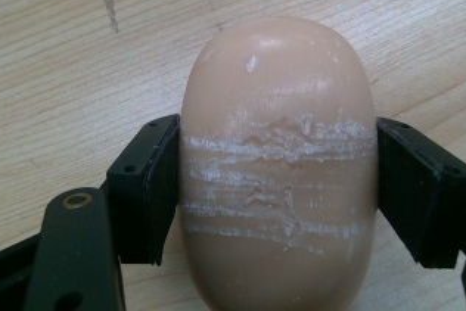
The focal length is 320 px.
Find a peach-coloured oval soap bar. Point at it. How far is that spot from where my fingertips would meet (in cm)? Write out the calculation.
Where the fingertips would meet: pixel (270, 140), depth ≈ 11.2 cm
Peach-coloured oval soap bar: pixel (277, 202), depth ≈ 7.4 cm
Forward = object depth − fingertip depth = 7.4 − 11.2 = -3.8 cm
Right of the fingertips ≈ -0.2 cm
Down from the fingertips ≈ 1.4 cm
Total distance = √(forward² + right² + down²) = √((-3.8)² + (-0.2)² + 1.4²) = 4.1 cm
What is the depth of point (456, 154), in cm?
10.7
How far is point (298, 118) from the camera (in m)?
0.074
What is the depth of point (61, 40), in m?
0.117
